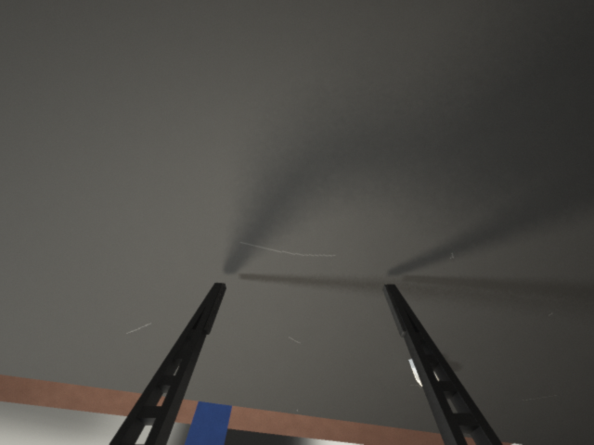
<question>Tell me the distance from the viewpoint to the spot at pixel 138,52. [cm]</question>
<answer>about 7.2 centimetres</answer>
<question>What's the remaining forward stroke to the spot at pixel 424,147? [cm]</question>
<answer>about 0.6 centimetres</answer>
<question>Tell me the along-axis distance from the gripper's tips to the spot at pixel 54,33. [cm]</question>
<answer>about 0.6 centimetres</answer>
